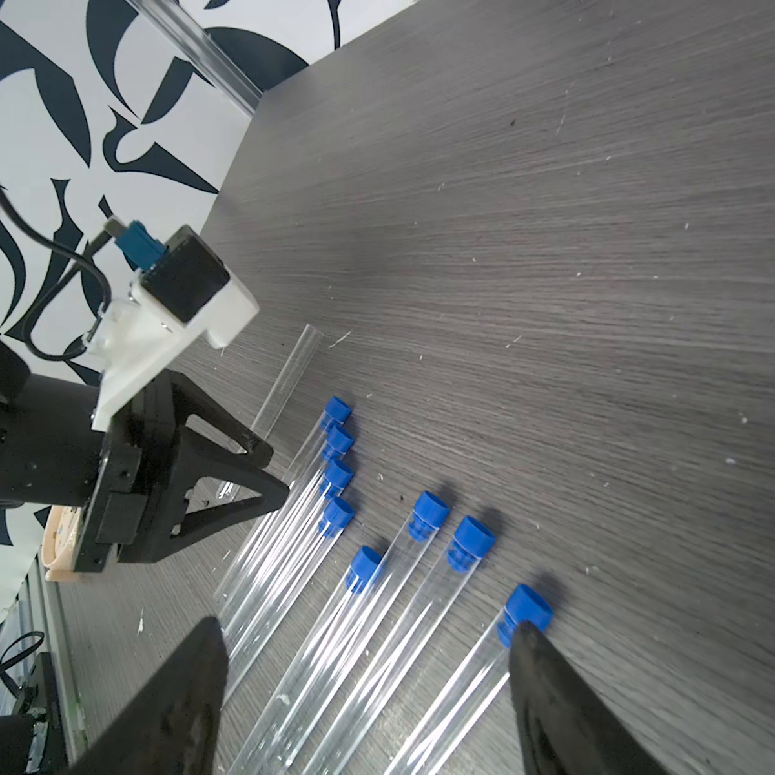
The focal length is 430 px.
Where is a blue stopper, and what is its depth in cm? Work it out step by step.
Pixel: (473, 539)
Edge pixels: (453, 568), (482, 525)
Size in the image = sqrt((482 - 453)^2 + (568 - 525)^2) = 52 px
Actual size ≈ 2.4 cm
Distance = focal length * actual size / size in the image = 430 * 2.4 / 52 = 19.8 cm
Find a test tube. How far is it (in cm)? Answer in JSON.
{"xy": [473, 687], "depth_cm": 18.2}
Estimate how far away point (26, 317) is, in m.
0.59
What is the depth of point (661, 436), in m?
0.17
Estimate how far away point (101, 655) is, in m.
0.41
